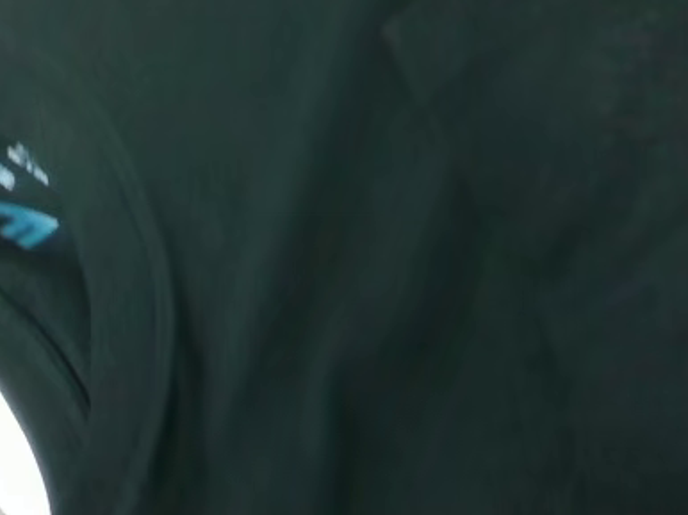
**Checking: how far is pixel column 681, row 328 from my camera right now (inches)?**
9.0in

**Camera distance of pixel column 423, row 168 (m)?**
0.252m

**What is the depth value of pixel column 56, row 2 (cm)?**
31.5cm

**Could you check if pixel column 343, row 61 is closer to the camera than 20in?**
Yep

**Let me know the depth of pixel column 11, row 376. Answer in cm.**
31.2cm

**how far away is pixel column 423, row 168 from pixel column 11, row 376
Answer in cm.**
14.1cm

